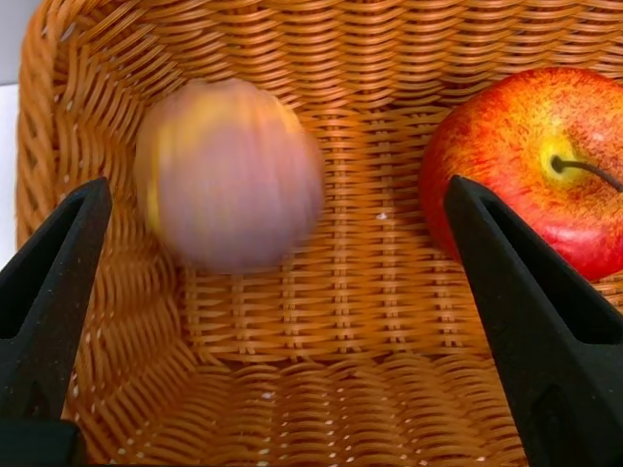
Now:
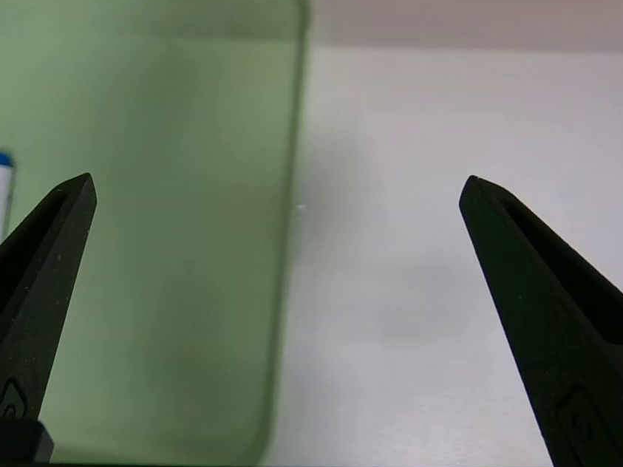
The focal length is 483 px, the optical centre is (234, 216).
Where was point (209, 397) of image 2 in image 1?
out of view
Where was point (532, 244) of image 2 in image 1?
on the gripper
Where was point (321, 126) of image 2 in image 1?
out of view
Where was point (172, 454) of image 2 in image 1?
out of view
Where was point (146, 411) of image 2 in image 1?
out of view
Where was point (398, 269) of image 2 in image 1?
out of view
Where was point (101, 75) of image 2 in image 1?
out of view
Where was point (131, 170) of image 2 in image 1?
out of view
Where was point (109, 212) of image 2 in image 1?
out of view
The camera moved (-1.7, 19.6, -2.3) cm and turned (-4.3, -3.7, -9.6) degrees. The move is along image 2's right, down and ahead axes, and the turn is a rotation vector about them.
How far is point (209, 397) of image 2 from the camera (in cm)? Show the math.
Match in image 1: out of view, so can't triangulate
Depth by eye: about 24.0 cm
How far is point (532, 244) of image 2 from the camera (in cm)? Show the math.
Match in image 1: it moves with the camera, so can't triangulate
Depth by eye: about 10.2 cm
